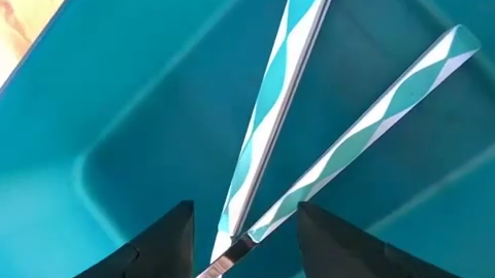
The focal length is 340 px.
Q1. Check whether the spoon at (x=455, y=46) lies right of the TCP. True or false?
A1. true

Q2. What is the depth value of the spoon at (x=455, y=46) in centimetres? Say it as you would aloud.
A2. eleven centimetres

Q3. In the gripper's own coordinates, how far up or down is the spoon at (x=455, y=46) from its approach axis in centimetres? Say it as you would aloud.
A3. up five centimetres

